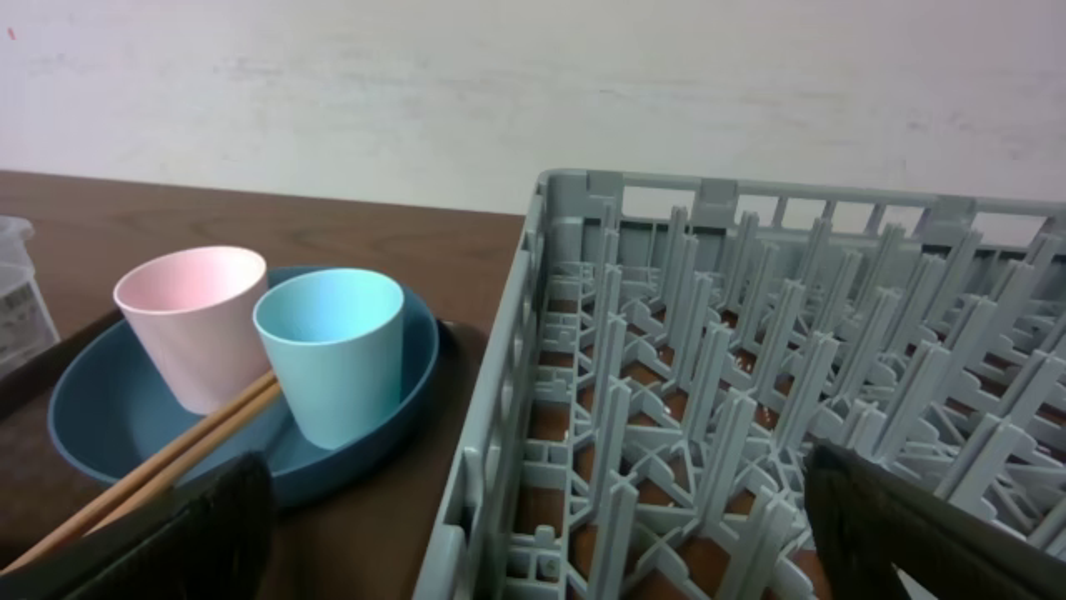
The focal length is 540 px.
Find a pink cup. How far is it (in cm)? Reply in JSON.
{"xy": [209, 285], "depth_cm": 32.9}
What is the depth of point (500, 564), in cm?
23.1
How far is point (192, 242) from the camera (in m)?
0.54
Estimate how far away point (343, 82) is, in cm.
57.1
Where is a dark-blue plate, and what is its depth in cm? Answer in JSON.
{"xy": [117, 415], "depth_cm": 30.4}
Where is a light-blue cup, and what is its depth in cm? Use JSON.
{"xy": [327, 317], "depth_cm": 31.4}
